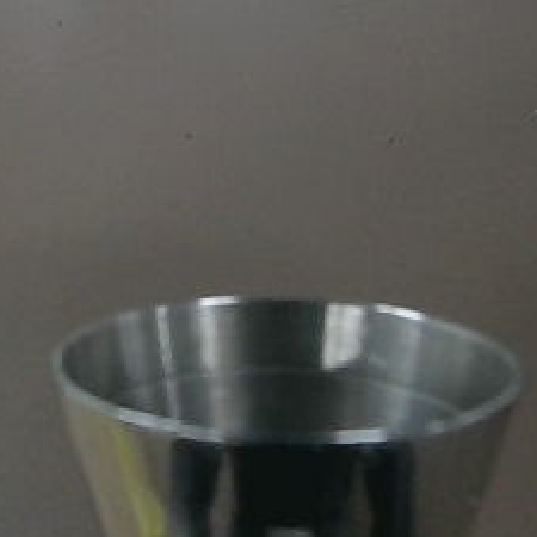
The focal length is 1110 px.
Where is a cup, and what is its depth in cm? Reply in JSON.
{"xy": [285, 452], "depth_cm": 10.0}
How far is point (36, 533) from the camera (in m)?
0.34
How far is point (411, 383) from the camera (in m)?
0.13
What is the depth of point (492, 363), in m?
0.12
